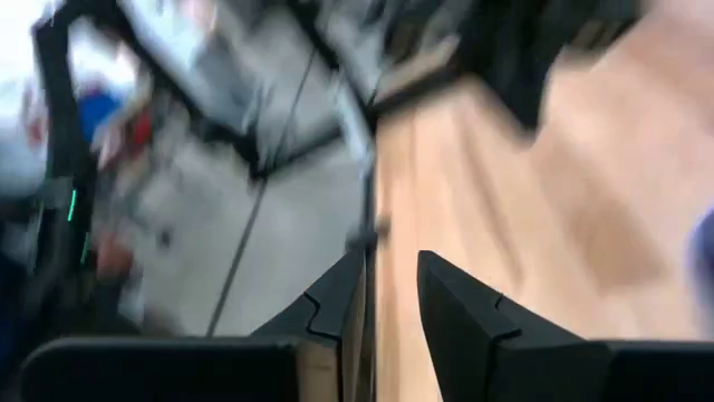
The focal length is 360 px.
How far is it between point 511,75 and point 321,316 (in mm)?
231

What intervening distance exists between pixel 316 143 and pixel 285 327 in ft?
2.074

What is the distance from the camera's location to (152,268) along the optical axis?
295.2cm

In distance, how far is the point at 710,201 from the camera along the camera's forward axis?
0.848ft

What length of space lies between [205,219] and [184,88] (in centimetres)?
256.9

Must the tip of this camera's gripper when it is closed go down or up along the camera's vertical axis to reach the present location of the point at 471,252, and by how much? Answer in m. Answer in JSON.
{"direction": "down", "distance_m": 0.029}

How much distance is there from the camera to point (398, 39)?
25.0 cm

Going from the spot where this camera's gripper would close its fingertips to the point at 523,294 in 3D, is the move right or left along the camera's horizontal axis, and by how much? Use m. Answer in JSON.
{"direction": "right", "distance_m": 0.123}

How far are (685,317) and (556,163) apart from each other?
0.574 feet

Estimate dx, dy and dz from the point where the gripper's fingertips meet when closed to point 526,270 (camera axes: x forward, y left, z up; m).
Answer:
(0.191, -0.131, -0.038)

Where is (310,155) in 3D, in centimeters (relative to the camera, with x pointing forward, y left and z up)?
(67.3, 8.6, 8.7)

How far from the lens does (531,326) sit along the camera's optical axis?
0.202 feet

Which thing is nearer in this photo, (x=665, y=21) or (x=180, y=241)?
(x=665, y=21)

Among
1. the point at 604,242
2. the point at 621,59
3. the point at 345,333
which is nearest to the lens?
the point at 345,333

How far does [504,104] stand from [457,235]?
6.10 inches

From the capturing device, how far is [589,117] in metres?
0.373

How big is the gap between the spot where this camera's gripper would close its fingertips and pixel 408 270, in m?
0.270

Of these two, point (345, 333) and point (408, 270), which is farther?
point (408, 270)

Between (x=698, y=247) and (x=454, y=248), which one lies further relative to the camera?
(x=454, y=248)

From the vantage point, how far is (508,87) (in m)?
0.240

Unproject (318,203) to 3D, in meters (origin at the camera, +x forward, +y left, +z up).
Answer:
(2.217, 0.235, -0.007)

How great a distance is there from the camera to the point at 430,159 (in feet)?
1.565

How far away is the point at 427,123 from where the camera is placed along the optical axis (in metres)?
0.538

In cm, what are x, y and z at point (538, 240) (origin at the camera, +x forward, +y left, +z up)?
(31.3, -15.8, -3.3)

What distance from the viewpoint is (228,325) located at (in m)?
1.876

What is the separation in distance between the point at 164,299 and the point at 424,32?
2.710 m

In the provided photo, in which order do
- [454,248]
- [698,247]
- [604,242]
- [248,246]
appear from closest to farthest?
[698,247]
[604,242]
[454,248]
[248,246]
